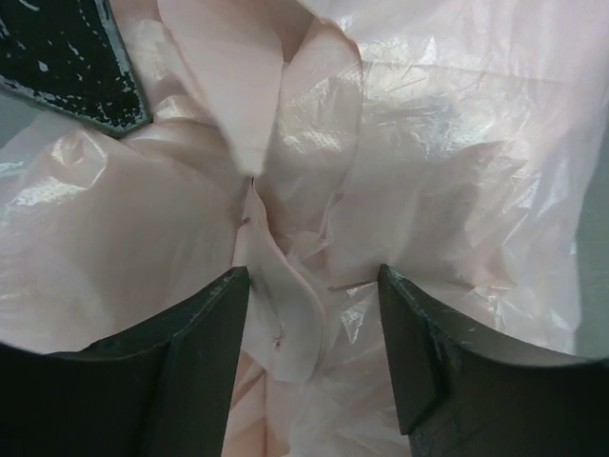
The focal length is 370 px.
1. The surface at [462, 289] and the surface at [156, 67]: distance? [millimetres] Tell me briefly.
The distance separating the surface at [462, 289] and the surface at [156, 67] is roughly 118 mm.
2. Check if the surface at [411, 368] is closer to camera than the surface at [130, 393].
Nope.
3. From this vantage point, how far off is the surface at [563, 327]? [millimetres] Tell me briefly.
From the lens, the surface at [563, 327] is about 143 mm away.
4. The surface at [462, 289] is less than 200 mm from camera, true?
Yep.
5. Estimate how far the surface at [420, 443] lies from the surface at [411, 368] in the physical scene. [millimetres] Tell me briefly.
Going straight from the surface at [411, 368] to the surface at [420, 443] covers 18 mm.
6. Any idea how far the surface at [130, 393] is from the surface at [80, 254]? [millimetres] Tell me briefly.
Going straight from the surface at [130, 393] to the surface at [80, 254] covers 70 mm.
